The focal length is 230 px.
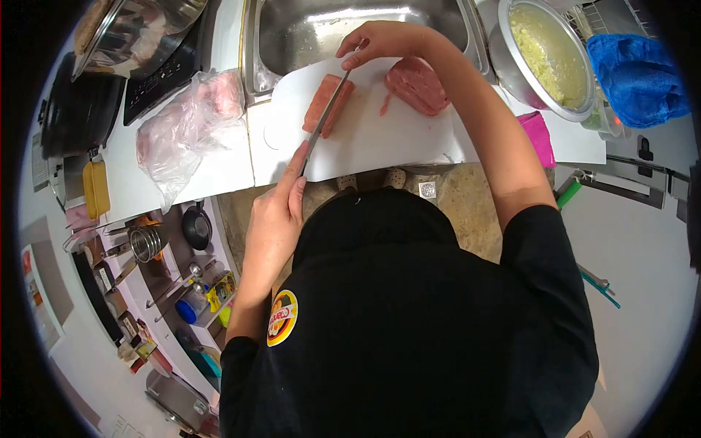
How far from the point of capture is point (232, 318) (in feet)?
0.889

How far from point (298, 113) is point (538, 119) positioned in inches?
17.53

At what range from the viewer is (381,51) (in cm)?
21.5

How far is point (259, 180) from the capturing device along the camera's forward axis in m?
0.364

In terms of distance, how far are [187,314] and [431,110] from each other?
1.448 metres

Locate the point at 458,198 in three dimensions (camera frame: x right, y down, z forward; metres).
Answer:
(0.581, -0.094, 1.238)

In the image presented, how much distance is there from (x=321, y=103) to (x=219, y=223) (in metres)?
1.310

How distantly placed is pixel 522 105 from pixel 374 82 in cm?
28.4

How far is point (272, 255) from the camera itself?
24.3 cm

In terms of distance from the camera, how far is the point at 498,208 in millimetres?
237

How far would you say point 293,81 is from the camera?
31.3cm

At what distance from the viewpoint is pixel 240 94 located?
11.63 inches

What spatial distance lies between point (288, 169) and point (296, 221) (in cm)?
6.2

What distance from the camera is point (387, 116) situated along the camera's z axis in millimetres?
325

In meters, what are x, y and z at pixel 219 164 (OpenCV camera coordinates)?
(-0.266, -0.095, 0.357)

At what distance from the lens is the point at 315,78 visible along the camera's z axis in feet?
1.017

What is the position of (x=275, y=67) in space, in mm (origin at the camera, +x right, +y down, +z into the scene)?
(-189, -327, 393)
